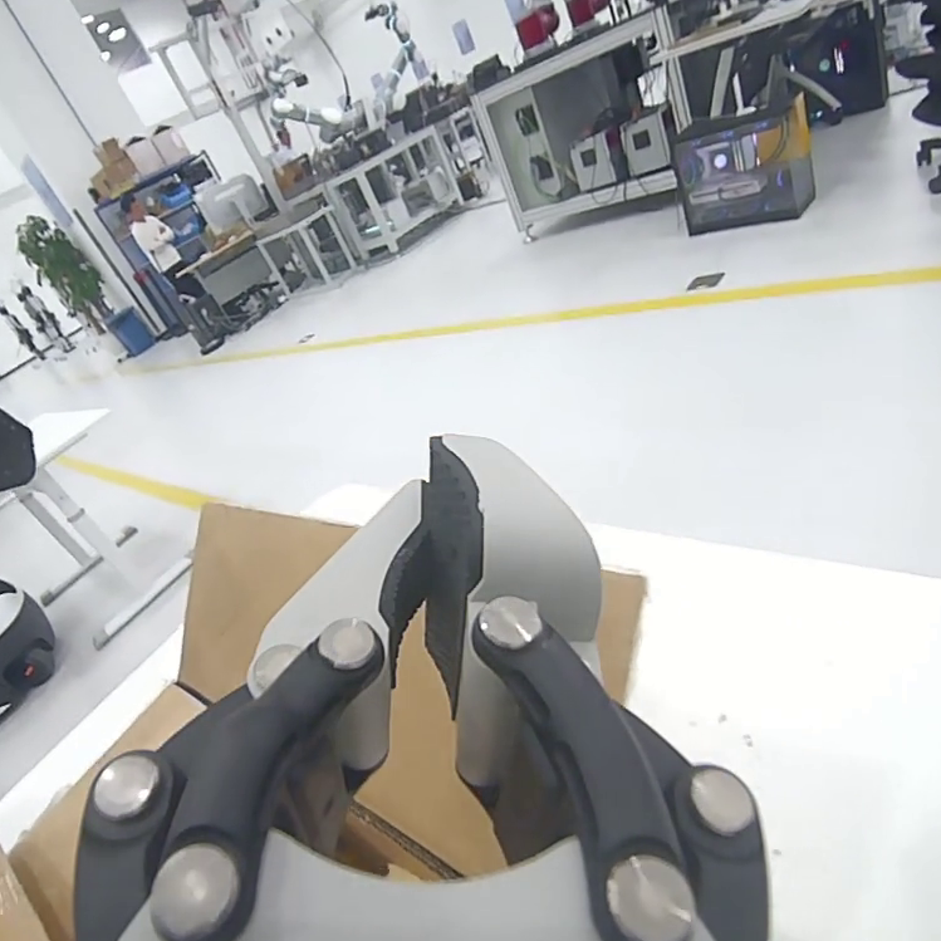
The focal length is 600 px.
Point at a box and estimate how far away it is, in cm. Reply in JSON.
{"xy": [741, 168], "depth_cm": 208.8}
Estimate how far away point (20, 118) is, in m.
4.149
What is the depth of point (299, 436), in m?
2.596
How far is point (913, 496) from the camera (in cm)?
105.6
